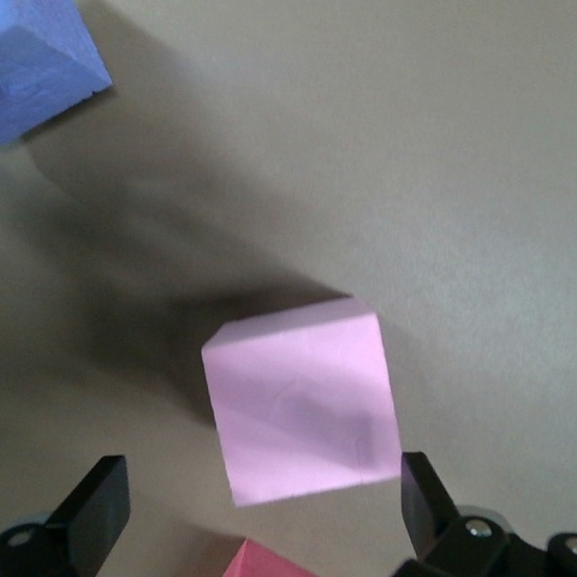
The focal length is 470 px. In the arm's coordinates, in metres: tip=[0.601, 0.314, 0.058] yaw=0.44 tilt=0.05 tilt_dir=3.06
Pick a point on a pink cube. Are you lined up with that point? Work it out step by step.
Pink cube: pixel (299, 397)
Spot straight below the gripper: (266, 455)
Gap right in the image ≈ 0.012 m
Gap up in the image ≈ 0.022 m
Image right, in the arm's axes = (cos(yaw), sin(yaw)) = (cos(0.44), sin(0.44)) = (0.905, 0.426)
Image up, in the arm's axes = (-sin(yaw), cos(yaw)) = (-0.426, 0.905)
Move = gap right · image right + gap up · image up = 0.012 · (0.905, 0.426) + 0.022 · (-0.426, 0.905) = (0.001, 0.025) m
New position = tip + move = (0.601, 0.314) + (0.001, 0.025) = (0.602, 0.339) m
Distance to move = √(0.001² + 0.025²) = 0.025 m
Lined up (within 0.02 m)? 0.025 ≥ 0.02, so no
